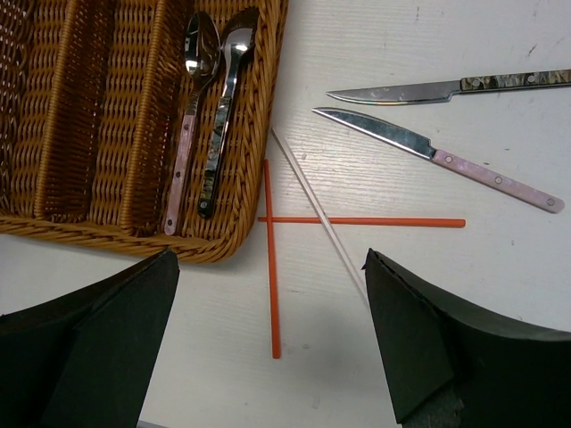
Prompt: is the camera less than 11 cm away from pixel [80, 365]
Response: Yes

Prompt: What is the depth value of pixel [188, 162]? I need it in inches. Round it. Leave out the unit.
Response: 13

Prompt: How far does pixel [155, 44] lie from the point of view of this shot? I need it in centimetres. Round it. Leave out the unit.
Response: 30

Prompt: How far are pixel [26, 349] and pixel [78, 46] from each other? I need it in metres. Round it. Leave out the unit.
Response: 0.35

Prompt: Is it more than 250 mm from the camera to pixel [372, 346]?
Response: Yes

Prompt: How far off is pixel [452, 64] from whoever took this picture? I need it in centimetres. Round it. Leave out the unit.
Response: 32

